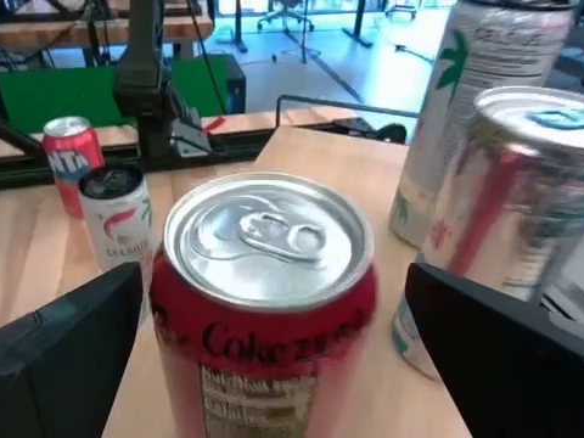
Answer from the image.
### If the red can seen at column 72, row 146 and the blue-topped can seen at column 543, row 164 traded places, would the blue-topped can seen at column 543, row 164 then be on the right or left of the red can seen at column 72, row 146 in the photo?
left

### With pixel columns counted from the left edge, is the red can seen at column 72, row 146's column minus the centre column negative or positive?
negative

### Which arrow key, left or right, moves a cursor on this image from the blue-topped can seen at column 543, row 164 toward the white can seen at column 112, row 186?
left

